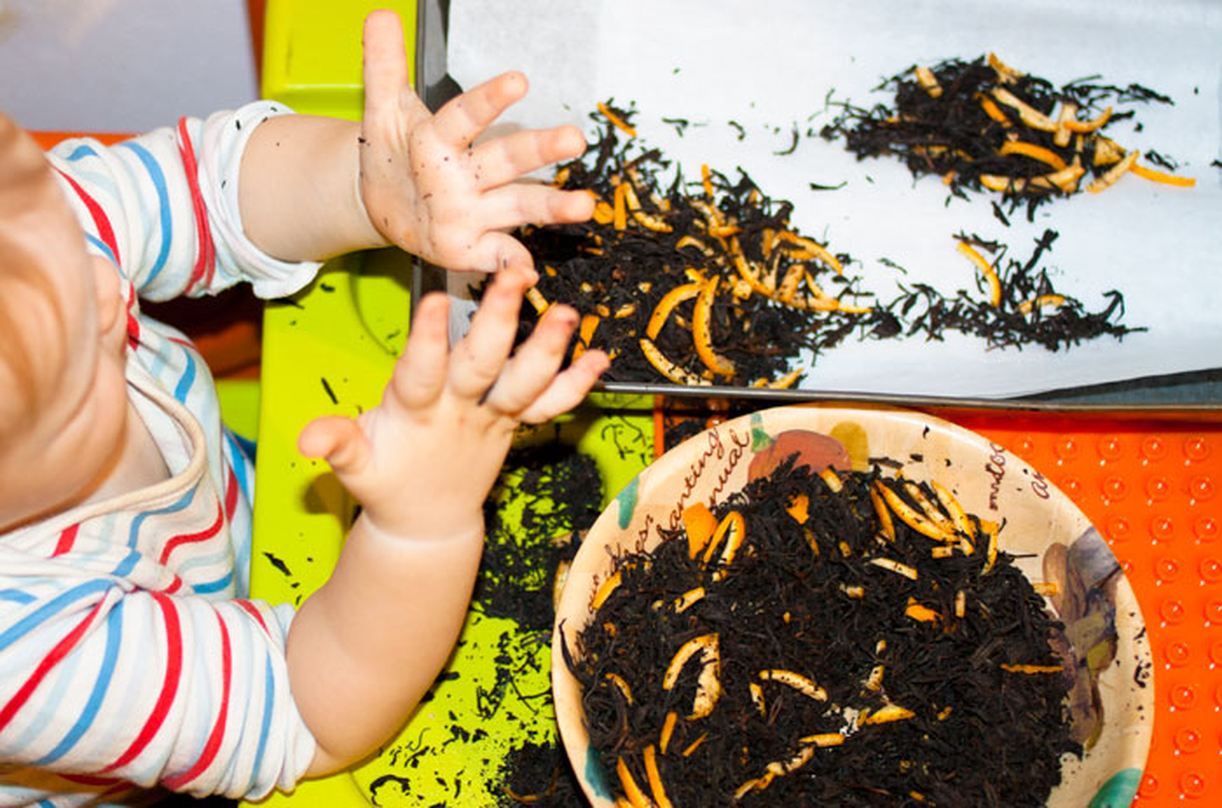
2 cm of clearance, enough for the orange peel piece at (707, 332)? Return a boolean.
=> true
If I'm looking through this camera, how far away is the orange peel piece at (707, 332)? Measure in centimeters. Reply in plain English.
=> That's 69.7 cm.
